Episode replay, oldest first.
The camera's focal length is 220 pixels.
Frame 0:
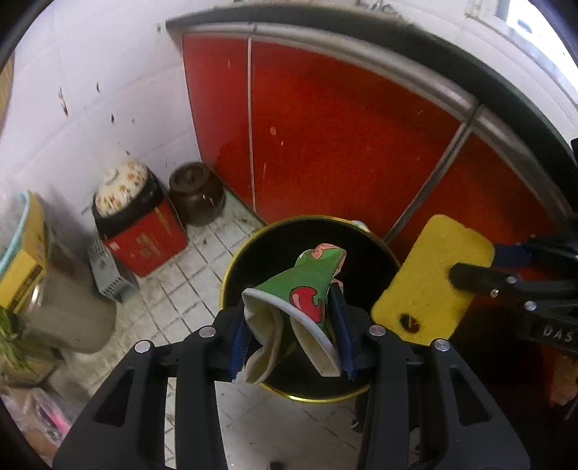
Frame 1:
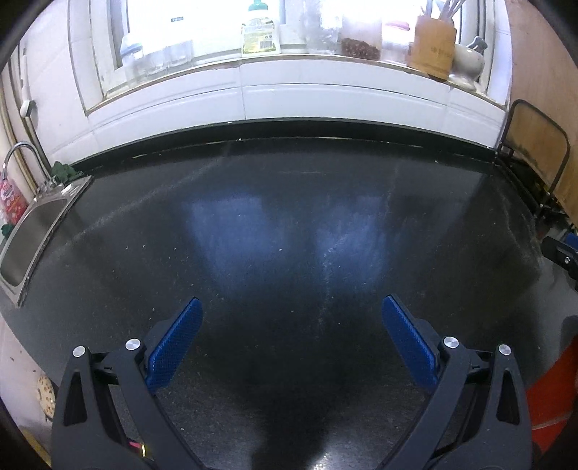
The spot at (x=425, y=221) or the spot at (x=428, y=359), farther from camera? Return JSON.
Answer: {"result": "spot at (x=425, y=221)"}
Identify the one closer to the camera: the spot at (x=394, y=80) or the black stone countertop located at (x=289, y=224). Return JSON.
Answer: {"result": "black stone countertop located at (x=289, y=224)"}
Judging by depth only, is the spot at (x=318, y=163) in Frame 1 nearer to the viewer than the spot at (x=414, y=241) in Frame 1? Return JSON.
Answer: {"result": false}
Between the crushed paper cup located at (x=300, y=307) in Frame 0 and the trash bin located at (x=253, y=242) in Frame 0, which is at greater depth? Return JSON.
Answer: {"result": "trash bin"}
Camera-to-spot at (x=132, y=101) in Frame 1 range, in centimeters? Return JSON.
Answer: {"result_cm": 33.9}
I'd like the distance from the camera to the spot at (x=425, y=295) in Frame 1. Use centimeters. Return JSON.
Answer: {"result_cm": 19.3}
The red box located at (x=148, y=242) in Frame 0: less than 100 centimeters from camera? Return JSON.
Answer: {"result": true}
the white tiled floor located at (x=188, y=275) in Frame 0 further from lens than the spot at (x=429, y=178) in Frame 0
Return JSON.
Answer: {"result": true}
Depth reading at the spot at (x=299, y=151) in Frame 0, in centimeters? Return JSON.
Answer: {"result_cm": 41.0}
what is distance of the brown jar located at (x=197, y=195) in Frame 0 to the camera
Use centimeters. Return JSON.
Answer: {"result_cm": 72.2}
